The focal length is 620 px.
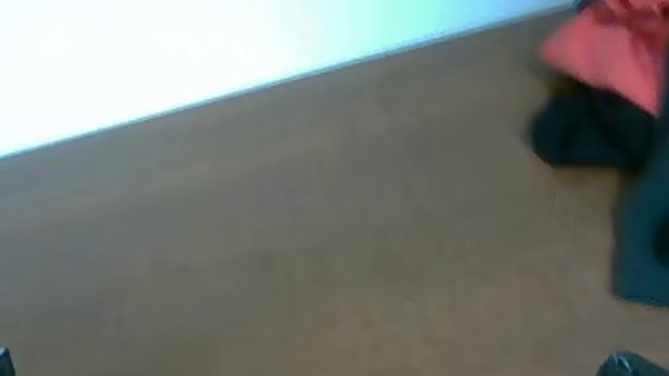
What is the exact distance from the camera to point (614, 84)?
457 mm

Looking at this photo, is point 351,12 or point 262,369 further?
point 351,12

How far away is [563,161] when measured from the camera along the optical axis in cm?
44.8

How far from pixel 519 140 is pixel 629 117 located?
80mm

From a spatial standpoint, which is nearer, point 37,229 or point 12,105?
point 37,229

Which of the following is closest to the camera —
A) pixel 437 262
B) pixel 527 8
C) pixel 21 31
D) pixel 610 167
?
pixel 437 262

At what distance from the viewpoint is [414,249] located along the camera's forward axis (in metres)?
0.412

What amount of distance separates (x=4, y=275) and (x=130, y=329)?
0.146 meters

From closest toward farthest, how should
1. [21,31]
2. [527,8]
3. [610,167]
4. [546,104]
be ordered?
[610,167] < [546,104] < [21,31] < [527,8]

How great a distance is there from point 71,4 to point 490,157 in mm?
406

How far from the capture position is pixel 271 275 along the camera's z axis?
418 mm

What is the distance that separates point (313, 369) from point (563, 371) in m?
0.131

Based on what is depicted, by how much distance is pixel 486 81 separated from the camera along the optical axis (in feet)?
1.856

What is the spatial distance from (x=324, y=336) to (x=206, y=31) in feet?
1.180

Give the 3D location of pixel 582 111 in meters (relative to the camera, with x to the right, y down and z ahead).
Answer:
(0.182, -0.057, 0.462)

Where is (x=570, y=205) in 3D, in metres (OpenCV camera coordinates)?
(0.155, 0.011, 0.416)

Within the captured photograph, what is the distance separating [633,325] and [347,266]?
0.168 meters

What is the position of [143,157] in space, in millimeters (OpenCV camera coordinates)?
(-180, -29, 576)

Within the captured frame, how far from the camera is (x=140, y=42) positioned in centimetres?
59.7

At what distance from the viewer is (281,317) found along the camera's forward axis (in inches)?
15.21

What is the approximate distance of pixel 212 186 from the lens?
1.691ft

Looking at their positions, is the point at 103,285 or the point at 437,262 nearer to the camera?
the point at 437,262

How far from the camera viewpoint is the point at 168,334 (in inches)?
15.44
